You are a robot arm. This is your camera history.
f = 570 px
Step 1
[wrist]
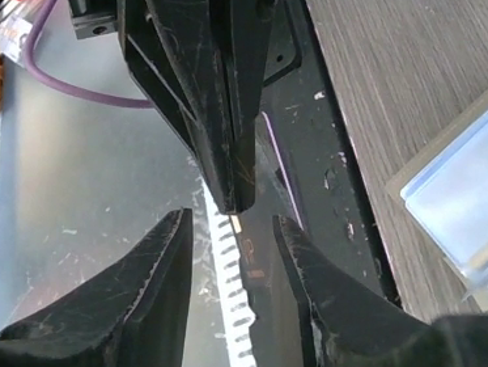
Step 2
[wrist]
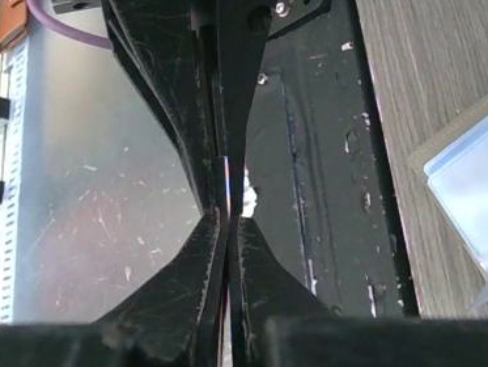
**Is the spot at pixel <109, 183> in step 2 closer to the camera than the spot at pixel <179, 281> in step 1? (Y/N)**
N

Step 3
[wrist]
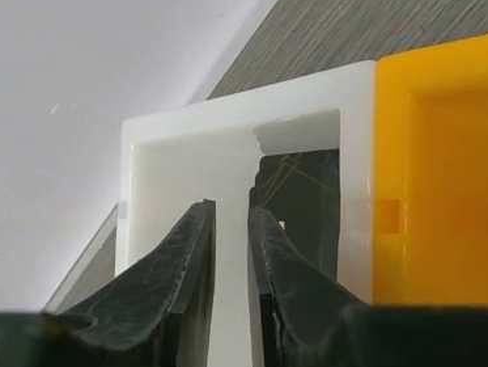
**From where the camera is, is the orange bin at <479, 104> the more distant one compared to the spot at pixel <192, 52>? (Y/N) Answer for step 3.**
N

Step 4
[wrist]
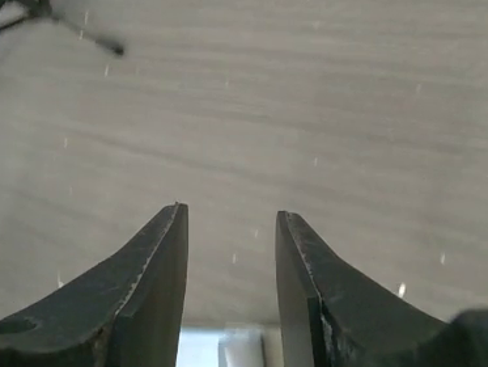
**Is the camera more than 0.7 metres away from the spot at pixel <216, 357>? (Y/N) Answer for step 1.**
N

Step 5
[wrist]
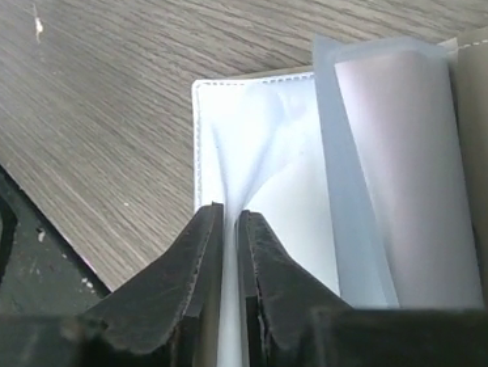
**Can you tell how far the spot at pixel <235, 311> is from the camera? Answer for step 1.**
around 0.413 metres

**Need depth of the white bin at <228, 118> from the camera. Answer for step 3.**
around 0.167 metres

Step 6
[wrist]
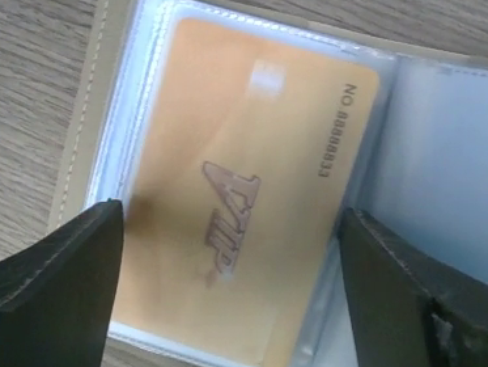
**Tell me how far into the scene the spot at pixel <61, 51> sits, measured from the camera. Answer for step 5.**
around 0.301 metres

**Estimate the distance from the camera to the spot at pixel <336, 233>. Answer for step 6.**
around 0.147 metres

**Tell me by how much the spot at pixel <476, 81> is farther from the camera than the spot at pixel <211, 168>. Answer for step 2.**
around 0.122 metres

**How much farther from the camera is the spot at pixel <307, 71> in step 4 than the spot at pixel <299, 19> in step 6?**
0.230 metres

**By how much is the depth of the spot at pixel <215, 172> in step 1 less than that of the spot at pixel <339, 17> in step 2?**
0.172 metres

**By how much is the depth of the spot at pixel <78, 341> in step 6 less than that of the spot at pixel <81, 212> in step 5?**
0.181 metres

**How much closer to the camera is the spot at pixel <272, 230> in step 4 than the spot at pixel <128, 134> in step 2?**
0.160 metres

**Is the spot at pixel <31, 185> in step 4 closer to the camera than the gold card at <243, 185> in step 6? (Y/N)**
N

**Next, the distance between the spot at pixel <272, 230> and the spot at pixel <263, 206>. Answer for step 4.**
around 0.018 metres

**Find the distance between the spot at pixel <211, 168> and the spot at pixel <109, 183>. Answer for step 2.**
around 0.374 metres

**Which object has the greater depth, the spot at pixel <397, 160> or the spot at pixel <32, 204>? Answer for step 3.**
the spot at pixel <32, 204>

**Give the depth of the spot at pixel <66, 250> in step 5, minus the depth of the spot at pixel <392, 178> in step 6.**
0.174 metres

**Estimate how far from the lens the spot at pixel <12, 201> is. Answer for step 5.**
around 0.357 metres

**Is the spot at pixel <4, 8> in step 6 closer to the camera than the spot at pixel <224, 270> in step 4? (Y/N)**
Y

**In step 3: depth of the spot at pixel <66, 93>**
around 0.310 metres

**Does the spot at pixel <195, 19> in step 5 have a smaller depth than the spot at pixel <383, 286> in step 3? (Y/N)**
N

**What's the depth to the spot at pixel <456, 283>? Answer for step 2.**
around 0.299 metres

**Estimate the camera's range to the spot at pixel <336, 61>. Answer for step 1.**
around 0.417 metres

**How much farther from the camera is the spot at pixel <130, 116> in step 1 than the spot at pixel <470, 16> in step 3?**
0.371 metres

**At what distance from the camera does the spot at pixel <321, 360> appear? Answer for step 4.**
around 0.070 metres

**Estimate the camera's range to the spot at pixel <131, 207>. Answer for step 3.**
around 0.207 metres

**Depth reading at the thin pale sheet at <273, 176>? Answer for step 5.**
around 0.180 metres

